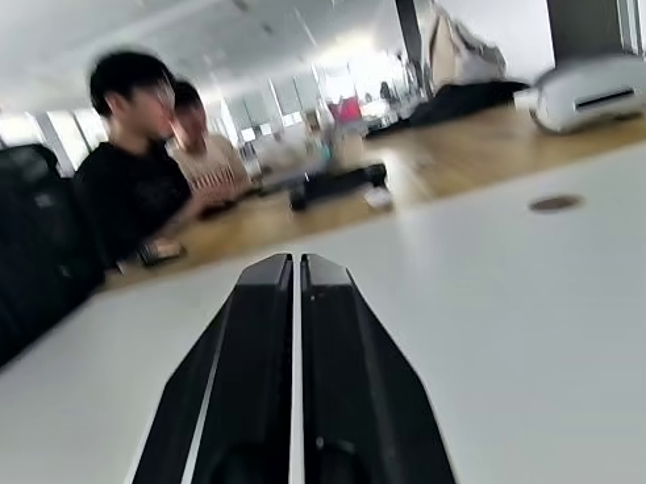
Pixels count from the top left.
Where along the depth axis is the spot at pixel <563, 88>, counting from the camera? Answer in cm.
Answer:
65.6 centimeters
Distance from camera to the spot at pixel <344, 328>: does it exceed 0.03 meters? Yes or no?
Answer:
Yes
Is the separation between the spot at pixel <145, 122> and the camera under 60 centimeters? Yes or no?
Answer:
No
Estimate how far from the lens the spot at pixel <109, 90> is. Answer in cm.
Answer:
95.9 centimeters
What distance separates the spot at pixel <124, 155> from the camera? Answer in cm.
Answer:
98.0 centimeters
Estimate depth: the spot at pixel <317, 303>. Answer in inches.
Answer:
2.8 inches
